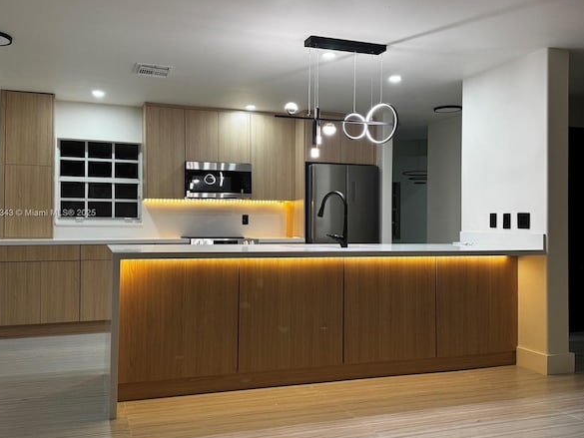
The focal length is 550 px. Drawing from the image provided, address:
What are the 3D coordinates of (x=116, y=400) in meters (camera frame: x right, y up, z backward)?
(-1.01, -1.05, -3.15)

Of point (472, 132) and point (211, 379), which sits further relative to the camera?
point (472, 132)

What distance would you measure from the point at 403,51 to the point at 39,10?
267 centimetres

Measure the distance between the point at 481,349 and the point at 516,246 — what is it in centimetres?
88

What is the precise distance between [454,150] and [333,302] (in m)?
4.07

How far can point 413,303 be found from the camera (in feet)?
13.5

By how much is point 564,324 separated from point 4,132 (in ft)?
18.7

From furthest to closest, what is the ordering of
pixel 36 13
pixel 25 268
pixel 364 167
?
pixel 364 167 > pixel 25 268 > pixel 36 13

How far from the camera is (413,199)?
1047 centimetres

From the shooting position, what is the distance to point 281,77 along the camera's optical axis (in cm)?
512

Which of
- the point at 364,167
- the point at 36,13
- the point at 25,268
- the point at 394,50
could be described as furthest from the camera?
the point at 364,167

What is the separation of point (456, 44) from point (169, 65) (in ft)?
7.88

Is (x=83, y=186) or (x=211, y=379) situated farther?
(x=83, y=186)

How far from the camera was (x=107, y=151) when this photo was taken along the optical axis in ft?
21.8

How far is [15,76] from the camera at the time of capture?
5218mm

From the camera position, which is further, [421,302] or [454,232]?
[454,232]

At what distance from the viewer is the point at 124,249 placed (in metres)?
3.47

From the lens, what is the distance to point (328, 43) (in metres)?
4.08

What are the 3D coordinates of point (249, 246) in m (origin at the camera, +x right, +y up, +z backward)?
(-0.30, -0.19, -3.81)

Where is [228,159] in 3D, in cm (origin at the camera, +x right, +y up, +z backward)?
(-77, 72, -658)

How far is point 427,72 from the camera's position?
495cm

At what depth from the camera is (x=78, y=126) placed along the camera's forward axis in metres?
6.39

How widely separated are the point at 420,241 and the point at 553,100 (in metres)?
6.54
